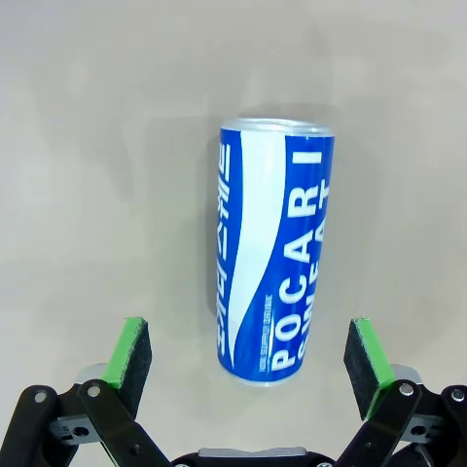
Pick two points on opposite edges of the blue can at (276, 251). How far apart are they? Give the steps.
Real size ≈ 4.8 cm
Opposite edges: (217, 247), (320, 255)
Size in pixels = √((320 − 217)² + (255 − 247)²) = 103 px
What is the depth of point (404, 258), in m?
0.225
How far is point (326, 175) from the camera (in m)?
0.147
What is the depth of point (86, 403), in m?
0.081
